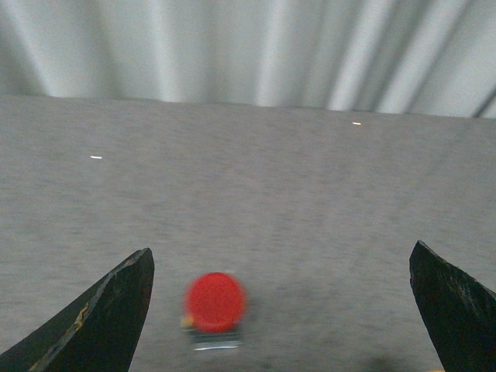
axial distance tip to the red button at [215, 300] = 5.6 centimeters
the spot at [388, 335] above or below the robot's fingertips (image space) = Below
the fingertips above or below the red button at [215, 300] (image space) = Above
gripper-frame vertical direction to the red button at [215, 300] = Down
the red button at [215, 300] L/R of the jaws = Left
